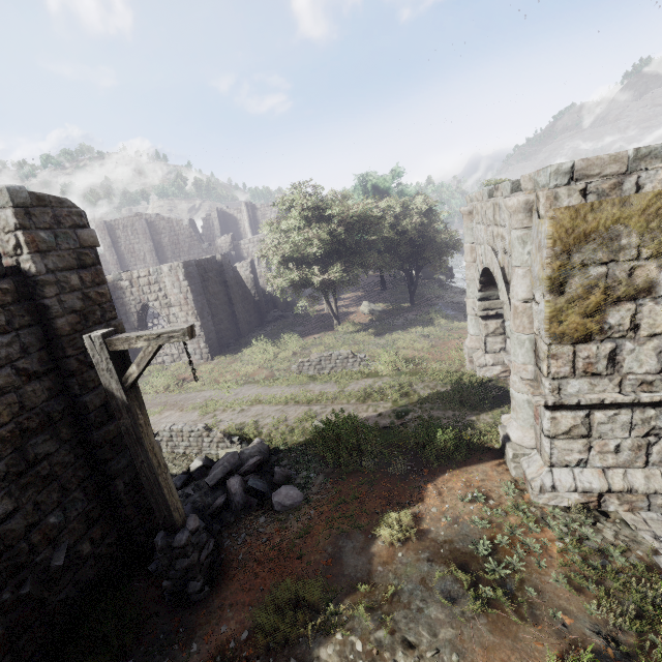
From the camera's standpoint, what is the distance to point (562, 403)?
5652 mm

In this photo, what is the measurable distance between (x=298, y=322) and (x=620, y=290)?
895 inches

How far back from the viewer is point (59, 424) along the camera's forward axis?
572cm

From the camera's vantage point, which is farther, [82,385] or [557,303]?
[82,385]

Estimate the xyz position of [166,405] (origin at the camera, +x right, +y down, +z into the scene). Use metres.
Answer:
(-7.11, 3.23, 14.27)

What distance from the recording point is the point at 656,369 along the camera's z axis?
5320mm

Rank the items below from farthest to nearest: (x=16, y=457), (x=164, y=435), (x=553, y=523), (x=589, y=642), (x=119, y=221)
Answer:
(x=119, y=221) > (x=164, y=435) > (x=553, y=523) > (x=16, y=457) > (x=589, y=642)

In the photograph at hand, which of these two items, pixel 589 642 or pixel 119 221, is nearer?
pixel 589 642

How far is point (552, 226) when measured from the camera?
16.5 ft

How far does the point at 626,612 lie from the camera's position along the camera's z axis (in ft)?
14.5

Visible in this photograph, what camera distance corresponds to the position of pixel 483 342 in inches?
448

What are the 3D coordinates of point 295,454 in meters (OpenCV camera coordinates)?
(-0.99, 3.44, 9.21)

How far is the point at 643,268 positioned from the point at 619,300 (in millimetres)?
546

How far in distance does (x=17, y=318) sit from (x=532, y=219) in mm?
8581

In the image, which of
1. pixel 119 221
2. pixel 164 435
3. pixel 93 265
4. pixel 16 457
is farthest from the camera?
pixel 119 221

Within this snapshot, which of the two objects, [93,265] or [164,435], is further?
[164,435]

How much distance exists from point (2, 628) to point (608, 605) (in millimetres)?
8334

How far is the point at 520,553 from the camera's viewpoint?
17.6 ft

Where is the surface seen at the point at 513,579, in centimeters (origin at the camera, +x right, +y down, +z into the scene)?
(277, 378, 502)

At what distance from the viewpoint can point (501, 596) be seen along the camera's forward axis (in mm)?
4820

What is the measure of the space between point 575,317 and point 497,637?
4695 millimetres

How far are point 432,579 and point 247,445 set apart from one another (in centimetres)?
615

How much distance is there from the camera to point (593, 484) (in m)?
6.01
